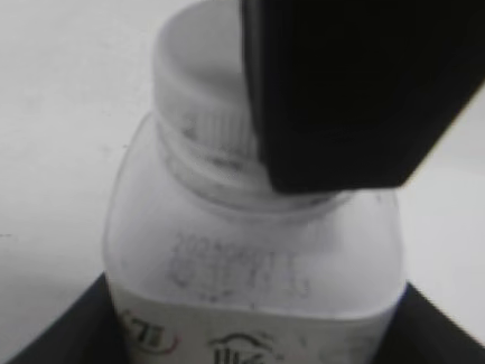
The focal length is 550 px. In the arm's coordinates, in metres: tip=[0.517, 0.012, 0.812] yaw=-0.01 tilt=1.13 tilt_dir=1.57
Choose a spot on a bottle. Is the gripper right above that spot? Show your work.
Bottle: at (253, 273)
Spot straight below the gripper: (248, 306)
Offset right in the image: about 0.000 m
Offset up in the image: about -0.012 m (measured in the arm's xy plane; from this camera angle, the point appears above the landing spot)
Image right, in the arm's axes = (cos(yaw), sin(yaw)) = (cos(-0.01), sin(-0.01)) = (1.000, -0.010)
Image up, in the arm's axes = (-sin(yaw), cos(yaw)) = (0.010, 1.000)
Move = offset right * image right + offset up * image up = 0.000 * (1.000, -0.010) + (-0.012) * (0.010, 1.000) = (0.000, -0.012) m
New position = tip + move = (0.517, 0.012) + (0.000, -0.012) = (0.517, 0.000) m
Length of the move = sqrt(0.000^2 + (-0.012)^2) = 0.012 m
Lined up (within 0.02 m)? 0.012 < 0.02, so yes
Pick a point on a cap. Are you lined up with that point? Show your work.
Cap: at (197, 62)
Spot straight below the gripper: (248, 306)
Offset right in the image: about -0.008 m
Offset up in the image: about 0.011 m
Image right, in the arm's axes = (cos(yaw), sin(yaw)) = (cos(-0.01), sin(-0.01)) = (1.000, -0.010)
Image up, in the arm's axes = (-sin(yaw), cos(yaw)) = (0.010, 1.000)
Move = offset right * image right + offset up * image up = -0.008 * (1.000, -0.010) + 0.011 * (0.010, 1.000) = (-0.008, 0.011) m
New position = tip + move = (0.517, 0.012) + (-0.008, 0.011) = (0.509, 0.023) m
Length of the move = sqrt((-0.008)^2 + 0.011^2) = 0.014 m
Lined up (within 0.02 m)? 0.014 < 0.02, so yes
